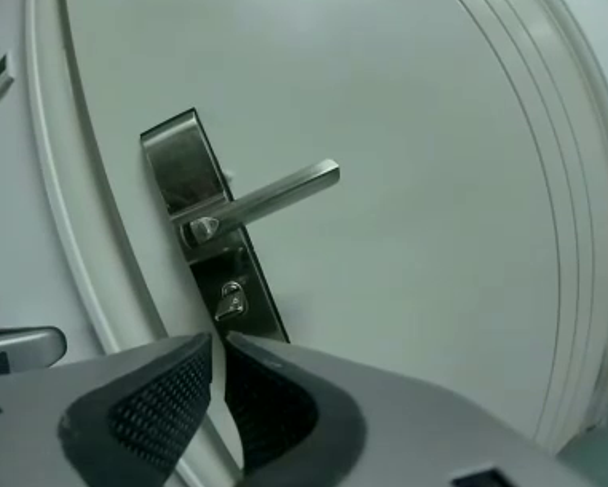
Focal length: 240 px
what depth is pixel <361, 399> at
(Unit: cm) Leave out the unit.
6
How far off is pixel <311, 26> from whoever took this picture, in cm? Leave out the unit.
22
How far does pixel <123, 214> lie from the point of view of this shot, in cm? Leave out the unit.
21
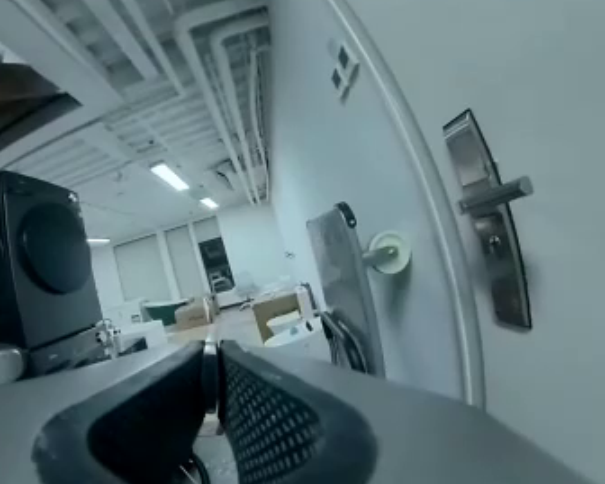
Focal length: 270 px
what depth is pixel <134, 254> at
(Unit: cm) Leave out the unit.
417
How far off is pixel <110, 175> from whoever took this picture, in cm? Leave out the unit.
252
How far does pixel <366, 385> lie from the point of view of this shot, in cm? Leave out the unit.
8
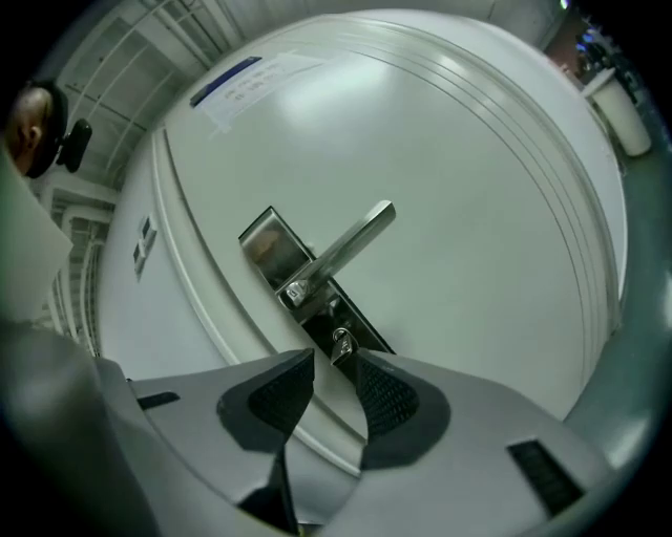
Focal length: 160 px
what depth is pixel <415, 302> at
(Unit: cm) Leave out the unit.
18
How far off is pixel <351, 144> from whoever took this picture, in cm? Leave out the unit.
20
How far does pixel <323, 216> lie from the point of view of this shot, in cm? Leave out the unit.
20
